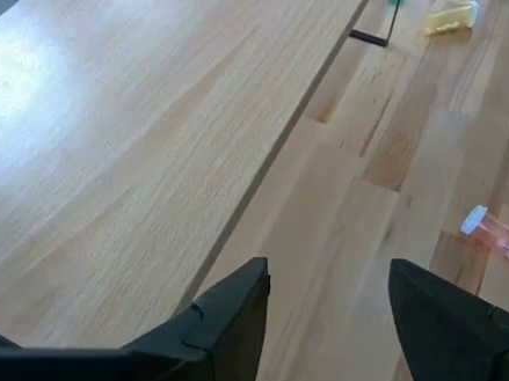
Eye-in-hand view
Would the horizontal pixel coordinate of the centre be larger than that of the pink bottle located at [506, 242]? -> no
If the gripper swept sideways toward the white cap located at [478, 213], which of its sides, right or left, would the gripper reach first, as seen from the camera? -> left
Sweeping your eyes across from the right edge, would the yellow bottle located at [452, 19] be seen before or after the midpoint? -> before
